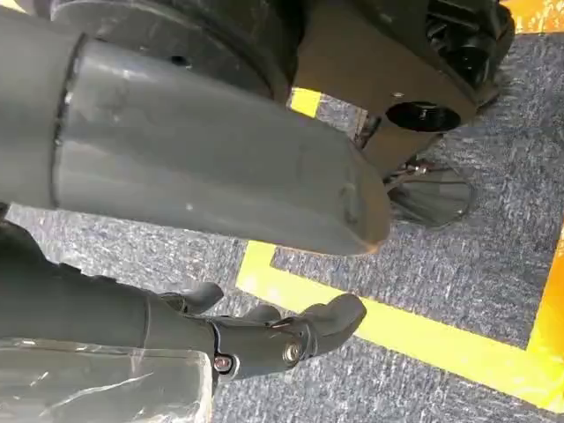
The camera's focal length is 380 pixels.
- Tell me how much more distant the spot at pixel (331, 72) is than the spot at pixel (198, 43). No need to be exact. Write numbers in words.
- Eight centimetres.
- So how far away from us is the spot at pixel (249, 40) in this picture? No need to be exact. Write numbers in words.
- Fourteen centimetres.
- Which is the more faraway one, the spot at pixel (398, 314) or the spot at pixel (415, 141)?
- The spot at pixel (398, 314).
